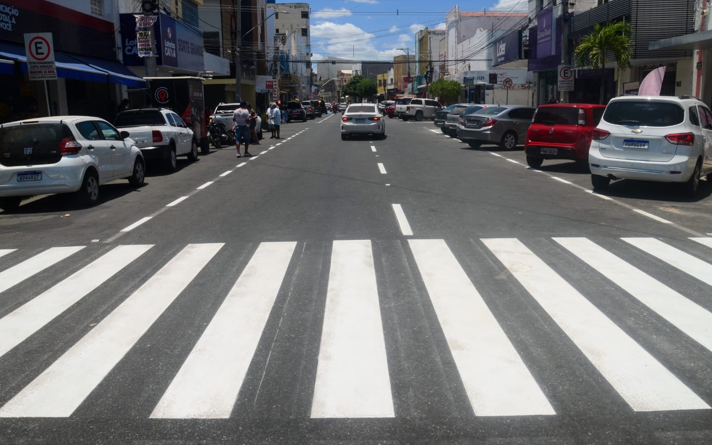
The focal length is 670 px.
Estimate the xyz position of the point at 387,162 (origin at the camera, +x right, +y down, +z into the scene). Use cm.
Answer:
(90, -172, 1905)

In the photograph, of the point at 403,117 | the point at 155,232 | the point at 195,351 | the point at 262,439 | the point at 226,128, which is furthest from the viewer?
the point at 403,117

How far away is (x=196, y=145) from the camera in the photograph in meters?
22.5

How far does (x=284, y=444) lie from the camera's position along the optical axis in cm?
364

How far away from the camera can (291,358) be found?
4.78 meters

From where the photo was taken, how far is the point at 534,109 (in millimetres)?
23167

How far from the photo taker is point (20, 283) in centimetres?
690

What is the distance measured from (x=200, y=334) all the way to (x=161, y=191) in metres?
9.19

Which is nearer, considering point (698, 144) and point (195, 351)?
point (195, 351)

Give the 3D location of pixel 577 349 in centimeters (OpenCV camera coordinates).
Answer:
(162, 93, 490)

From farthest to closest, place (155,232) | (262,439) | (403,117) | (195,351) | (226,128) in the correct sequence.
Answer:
(403,117) > (226,128) > (155,232) > (195,351) > (262,439)

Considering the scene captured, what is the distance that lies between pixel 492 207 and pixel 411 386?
719 cm

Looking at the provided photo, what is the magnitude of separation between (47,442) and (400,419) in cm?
197

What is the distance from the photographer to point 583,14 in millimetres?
31814

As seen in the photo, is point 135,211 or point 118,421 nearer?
point 118,421

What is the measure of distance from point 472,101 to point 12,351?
60.2 meters

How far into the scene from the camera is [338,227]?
31.1 feet

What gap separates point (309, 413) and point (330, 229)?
5.45 m

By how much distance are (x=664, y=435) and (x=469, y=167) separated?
14.5 m

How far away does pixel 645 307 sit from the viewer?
19.2 feet

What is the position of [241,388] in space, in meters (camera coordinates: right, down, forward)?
(-0.74, 1.07, 4.30)

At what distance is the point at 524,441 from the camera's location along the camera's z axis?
3.65 meters

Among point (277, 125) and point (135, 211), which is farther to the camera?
point (277, 125)
